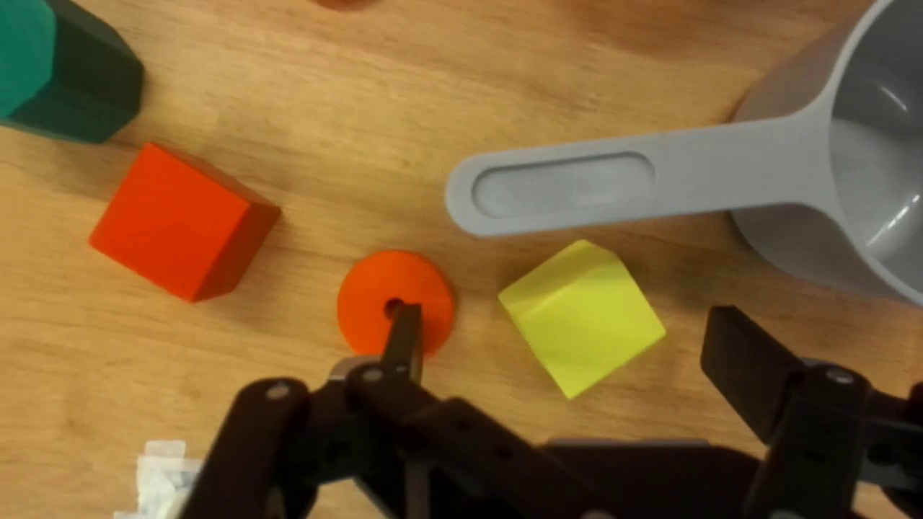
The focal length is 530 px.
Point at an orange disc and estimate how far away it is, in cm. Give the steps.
Location: (368, 297)
Edge pixels: (337, 300), (455, 305)
Size in the image = √((455 − 337)² + (305 − 300)²) = 118 px
Actual size ≈ 3.6 cm
Distance from the camera = focal length × actual size ÷ size in the image = 530 × 3.6 ÷ 118 = 16.2 cm
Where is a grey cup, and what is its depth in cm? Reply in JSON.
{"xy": [790, 246], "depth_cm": 14.8}
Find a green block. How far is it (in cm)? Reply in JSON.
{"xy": [89, 83], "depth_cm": 14.3}
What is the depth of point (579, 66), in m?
0.173
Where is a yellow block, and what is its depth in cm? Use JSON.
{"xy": [592, 321], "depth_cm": 14.8}
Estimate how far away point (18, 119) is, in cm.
13.3
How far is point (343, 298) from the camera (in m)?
0.162
